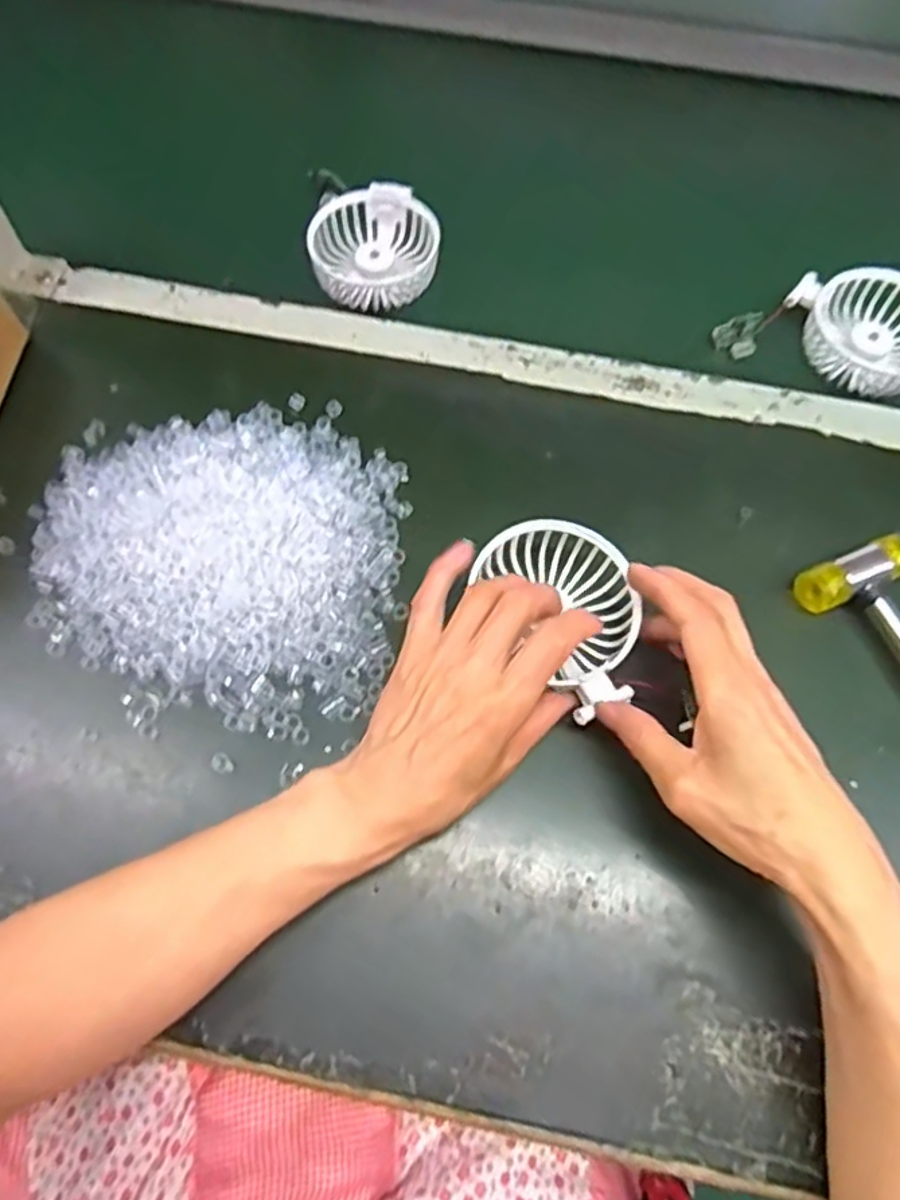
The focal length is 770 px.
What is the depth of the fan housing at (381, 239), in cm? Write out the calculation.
Opposite edges: (305, 243), (441, 243)
True size ≈ 9.7 cm
Apparent size = 441 - 305 = 136 px
Depth = focal length × true size / apparent size = 770 × 9.7 / 136 = 54.9 cm
